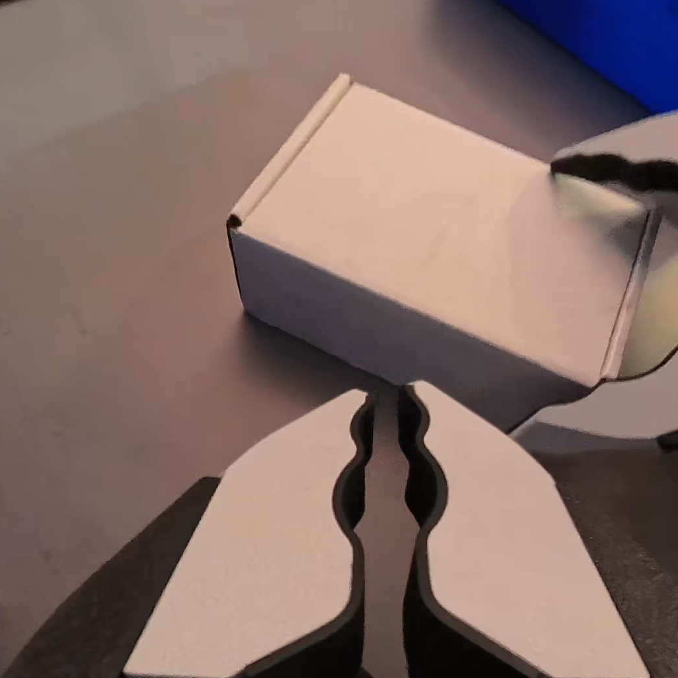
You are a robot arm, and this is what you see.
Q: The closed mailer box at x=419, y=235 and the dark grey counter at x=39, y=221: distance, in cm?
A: 18.3
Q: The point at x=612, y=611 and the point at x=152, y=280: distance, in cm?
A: 24.2
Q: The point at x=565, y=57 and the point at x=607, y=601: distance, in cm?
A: 41.8
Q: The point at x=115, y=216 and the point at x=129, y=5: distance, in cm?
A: 17.0
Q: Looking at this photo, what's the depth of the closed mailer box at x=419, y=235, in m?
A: 0.213
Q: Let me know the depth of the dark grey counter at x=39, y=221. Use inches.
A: 10.9
